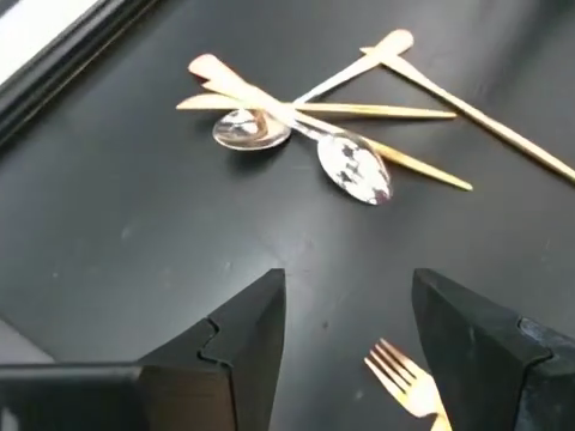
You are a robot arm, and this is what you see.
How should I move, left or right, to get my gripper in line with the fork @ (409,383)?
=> right
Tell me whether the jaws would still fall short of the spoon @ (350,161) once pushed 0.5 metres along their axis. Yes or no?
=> no
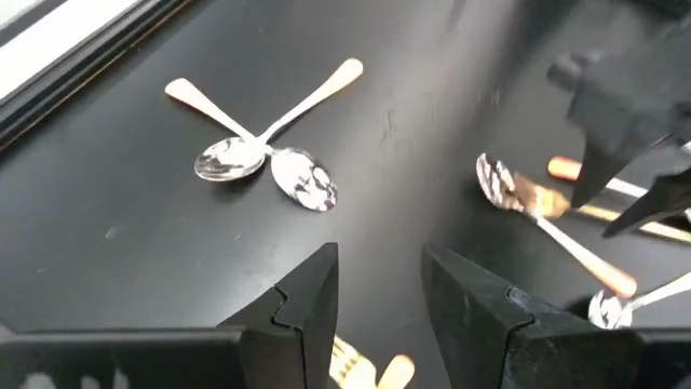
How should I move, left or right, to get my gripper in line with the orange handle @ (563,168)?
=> right
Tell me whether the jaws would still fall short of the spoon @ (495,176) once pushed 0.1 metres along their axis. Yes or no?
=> yes
